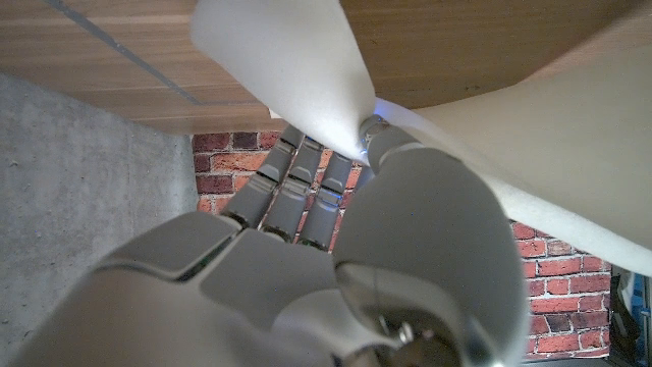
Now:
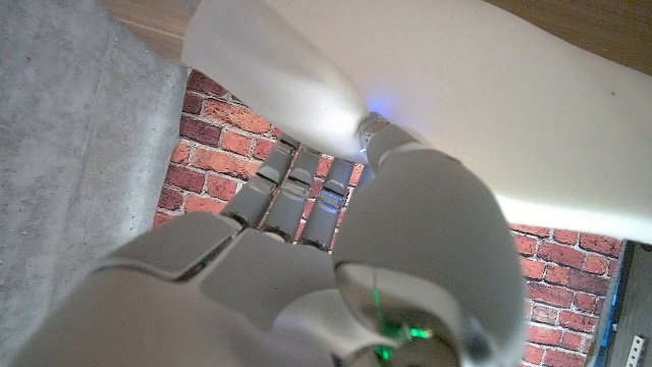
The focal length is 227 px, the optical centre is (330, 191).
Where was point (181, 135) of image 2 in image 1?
[200, 192]
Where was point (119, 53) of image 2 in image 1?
[137, 145]
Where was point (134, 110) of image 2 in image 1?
[158, 185]
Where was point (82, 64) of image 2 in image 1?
[115, 166]
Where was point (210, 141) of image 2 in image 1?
[225, 189]
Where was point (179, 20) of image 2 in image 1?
[180, 107]
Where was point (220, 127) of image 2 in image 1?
[230, 175]
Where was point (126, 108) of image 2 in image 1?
[152, 186]
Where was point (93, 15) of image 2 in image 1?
[113, 125]
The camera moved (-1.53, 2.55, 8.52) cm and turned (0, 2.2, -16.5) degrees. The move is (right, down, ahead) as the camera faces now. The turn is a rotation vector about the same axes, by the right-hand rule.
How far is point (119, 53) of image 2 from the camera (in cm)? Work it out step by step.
Same point in image 1: (137, 145)
Lens distortion: small, but non-square pixels can throw off triangulation
Depth ≈ 53.3 cm
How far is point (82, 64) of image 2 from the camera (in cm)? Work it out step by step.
Same point in image 1: (115, 166)
Lens distortion: small, but non-square pixels can throw off triangulation
Depth ≈ 46.1 cm
